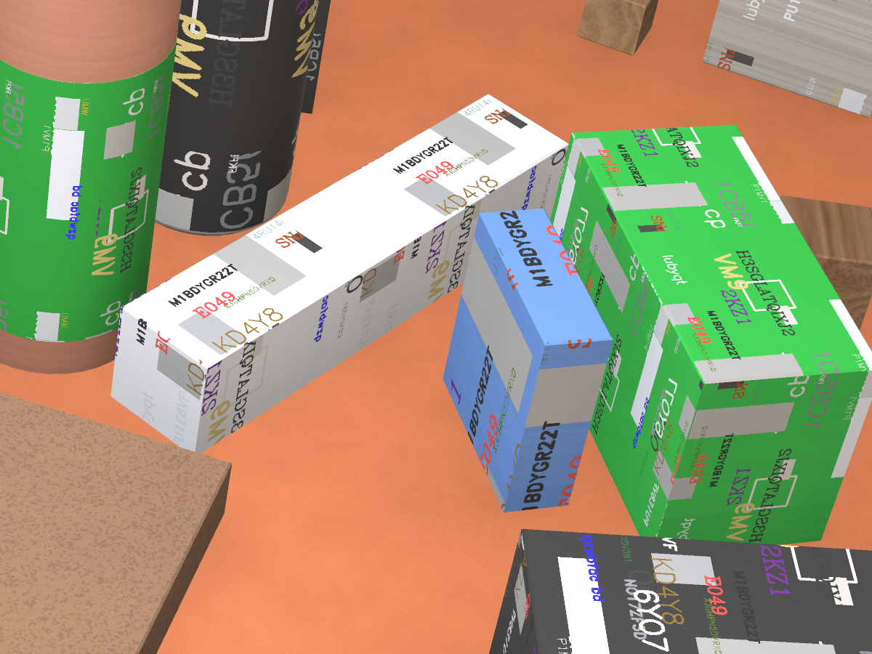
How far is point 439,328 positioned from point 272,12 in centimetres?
13.3

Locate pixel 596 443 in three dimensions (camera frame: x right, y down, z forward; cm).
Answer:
(5.7, 4.1, 94.3)

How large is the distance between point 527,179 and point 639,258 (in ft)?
0.362

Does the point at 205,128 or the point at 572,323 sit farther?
the point at 205,128

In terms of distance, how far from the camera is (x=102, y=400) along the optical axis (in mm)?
920

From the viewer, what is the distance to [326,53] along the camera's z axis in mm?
1101

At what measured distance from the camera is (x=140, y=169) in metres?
0.885

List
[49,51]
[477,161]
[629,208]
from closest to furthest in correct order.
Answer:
1. [49,51]
2. [629,208]
3. [477,161]

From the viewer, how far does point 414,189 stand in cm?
97.0

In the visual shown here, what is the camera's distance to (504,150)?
0.997m

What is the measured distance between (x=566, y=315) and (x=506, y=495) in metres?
0.072

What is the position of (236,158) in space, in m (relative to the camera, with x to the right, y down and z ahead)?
(-0.073, -0.061, 0.971)

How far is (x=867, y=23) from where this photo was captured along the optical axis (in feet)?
3.618

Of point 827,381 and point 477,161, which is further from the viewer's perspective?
point 477,161

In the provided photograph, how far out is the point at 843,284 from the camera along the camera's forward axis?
999mm

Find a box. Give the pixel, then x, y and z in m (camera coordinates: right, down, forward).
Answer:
(326,275), at (-0.038, -0.018, 0.924)

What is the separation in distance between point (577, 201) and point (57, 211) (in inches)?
7.36

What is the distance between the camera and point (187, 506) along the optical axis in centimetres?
85.2
